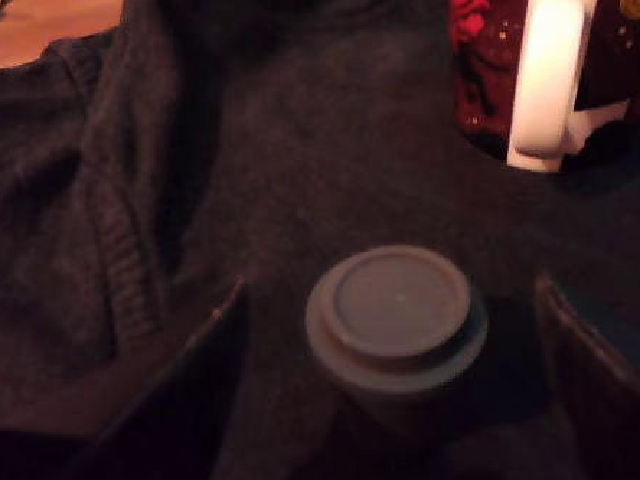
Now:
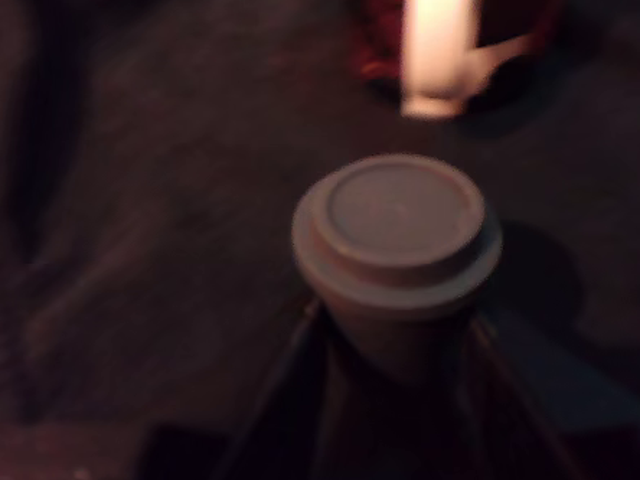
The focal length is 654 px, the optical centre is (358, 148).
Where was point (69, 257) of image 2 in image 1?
[206, 275]
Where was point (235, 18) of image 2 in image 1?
[348, 66]
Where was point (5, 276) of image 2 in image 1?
[153, 287]
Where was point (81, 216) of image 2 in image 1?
[215, 240]
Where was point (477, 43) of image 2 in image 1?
moved
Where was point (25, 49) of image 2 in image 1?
[171, 89]
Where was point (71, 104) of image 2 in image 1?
[205, 139]
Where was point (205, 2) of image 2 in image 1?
[321, 50]
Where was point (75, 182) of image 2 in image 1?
[209, 209]
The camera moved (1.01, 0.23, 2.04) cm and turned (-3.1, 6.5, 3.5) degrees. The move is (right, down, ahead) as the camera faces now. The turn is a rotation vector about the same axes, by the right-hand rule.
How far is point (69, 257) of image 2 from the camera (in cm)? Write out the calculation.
Match in image 1: (206, 275)
Lens distortion: small
With the camera's turn undone = (206, 275) rotated by (3.1, -6.5, -3.5) degrees = (135, 254)
Disparity in x = 135 - 69 = 66 px
Pixels from centre = 135 - 358 = -223 px
Depth = (focal length * move right - pixels from centre * move ahead) / disparity = (654 * 1.01 - (-223) * 2.04) / 66 = (660.54 - (-454.92)) / 66 = 1115.46 / 66 = 16.9 cm
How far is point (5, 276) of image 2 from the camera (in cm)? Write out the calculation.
Match in image 1: (153, 287)
Lens distortion: small
With the camera's turn undone = (153, 287) rotated by (3.1, -6.5, -3.5) degrees = (79, 270)
Disparity in x = 79 - 5 = 74 px
Pixels from centre = 79 - 358 = -279 px
Depth = (focal length * move right - pixels from centre * move ahead) / disparity = (654 * 1.01 - (-279) * 2.04) / 74 = (660.54 - (-569.16)) / 74 = 1229.7 / 74 = 16.6 cm
